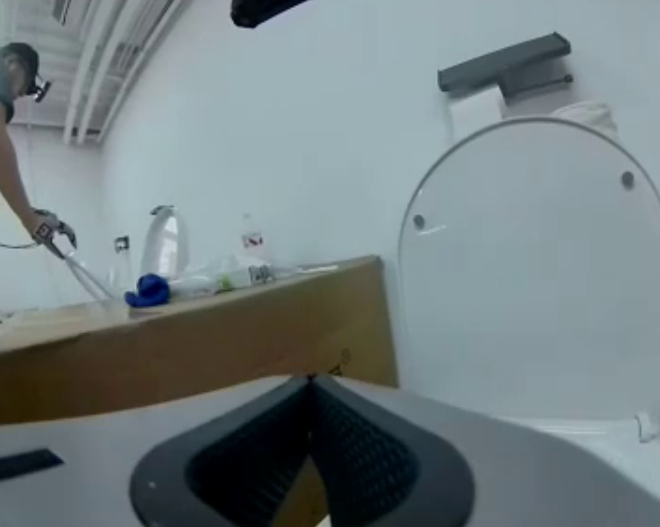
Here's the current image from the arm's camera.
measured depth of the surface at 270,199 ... 90.2 centimetres
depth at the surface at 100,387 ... 22.1 centimetres
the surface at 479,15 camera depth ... 45.4 centimetres
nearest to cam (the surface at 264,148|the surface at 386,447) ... the surface at 386,447
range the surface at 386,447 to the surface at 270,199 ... 89.7 centimetres
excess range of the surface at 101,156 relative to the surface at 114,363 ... 199.1 centimetres
